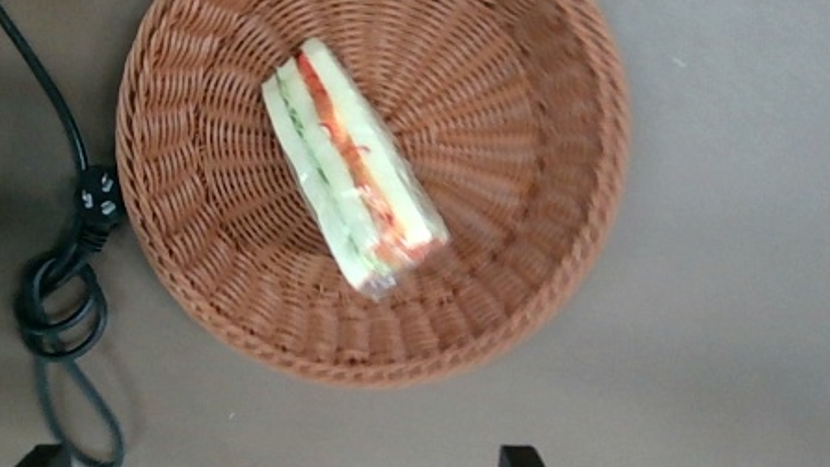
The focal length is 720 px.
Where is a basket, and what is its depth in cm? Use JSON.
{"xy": [466, 30], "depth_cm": 43.5}
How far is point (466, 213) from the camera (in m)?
0.468
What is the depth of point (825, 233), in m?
0.484
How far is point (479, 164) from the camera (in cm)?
45.6
